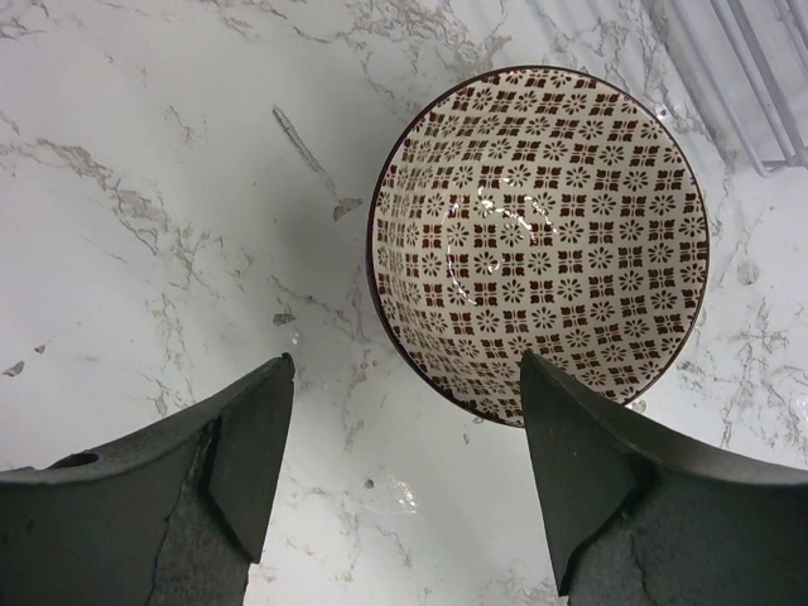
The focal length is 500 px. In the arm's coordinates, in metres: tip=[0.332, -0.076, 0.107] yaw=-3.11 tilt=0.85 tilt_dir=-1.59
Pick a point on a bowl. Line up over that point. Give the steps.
Bowl: pixel (539, 241)
Spot straight below the gripper: (404, 363)
Offset right in the image ≈ 0.059 m
Offset up in the image ≈ 0.044 m
Image right, in the arm's axes = (cos(yaw), sin(yaw)) = (cos(-3.11), sin(-3.11)) = (-1.000, -0.032)
Image up, in the arm's axes = (-sin(yaw), cos(yaw)) = (0.032, -1.000)
Move = offset right · image right + offset up · image up = 0.059 · (-1.000, -0.032) + 0.044 · (0.032, -1.000) = (-0.058, -0.046) m
Target = tip + move = (0.332, -0.076) + (-0.058, -0.046) = (0.274, -0.122) m
Distance to move = √((-0.058)² + (-0.046)²) = 0.074 m
Lined up before the move (within 0.02 m)? 0.074 ≥ 0.02, so no
